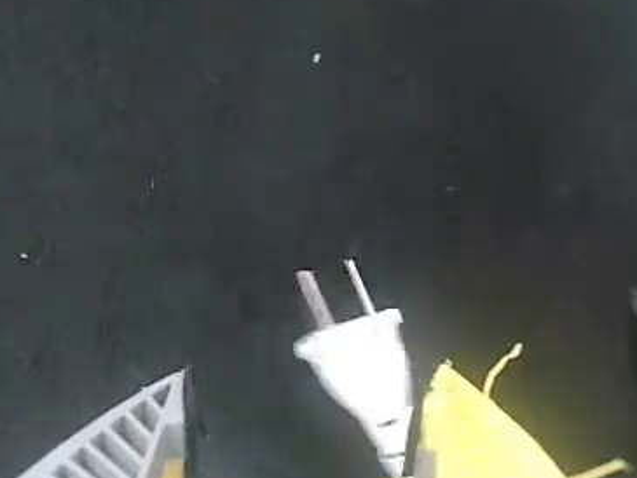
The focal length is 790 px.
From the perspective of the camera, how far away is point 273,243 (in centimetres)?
19.0

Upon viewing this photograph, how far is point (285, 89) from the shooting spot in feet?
0.648

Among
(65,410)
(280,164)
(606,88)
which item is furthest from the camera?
(606,88)

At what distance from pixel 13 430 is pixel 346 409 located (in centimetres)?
7.6

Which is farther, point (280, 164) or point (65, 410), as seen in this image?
point (280, 164)

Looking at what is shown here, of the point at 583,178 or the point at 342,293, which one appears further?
the point at 583,178

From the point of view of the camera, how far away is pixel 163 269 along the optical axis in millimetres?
183

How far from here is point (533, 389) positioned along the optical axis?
198 millimetres

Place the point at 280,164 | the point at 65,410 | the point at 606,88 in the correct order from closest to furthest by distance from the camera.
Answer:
1. the point at 65,410
2. the point at 280,164
3. the point at 606,88

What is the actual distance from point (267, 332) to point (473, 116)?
7.7cm

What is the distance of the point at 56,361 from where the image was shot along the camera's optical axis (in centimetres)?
17.4

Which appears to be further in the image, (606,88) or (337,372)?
(606,88)

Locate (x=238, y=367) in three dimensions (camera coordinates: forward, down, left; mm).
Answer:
(183, 30, 19)

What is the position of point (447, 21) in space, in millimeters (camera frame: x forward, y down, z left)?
(211, -56, -33)

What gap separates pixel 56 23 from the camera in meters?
0.188

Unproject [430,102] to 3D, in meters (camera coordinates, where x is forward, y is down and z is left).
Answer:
(0.206, -0.035, -0.028)

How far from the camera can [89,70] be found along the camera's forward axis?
0.615 ft

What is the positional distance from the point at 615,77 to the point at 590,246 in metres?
0.047

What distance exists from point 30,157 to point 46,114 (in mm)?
11

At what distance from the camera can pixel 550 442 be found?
0.197m

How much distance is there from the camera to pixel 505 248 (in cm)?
20.3

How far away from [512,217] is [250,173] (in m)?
0.068

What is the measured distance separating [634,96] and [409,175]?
0.221 ft
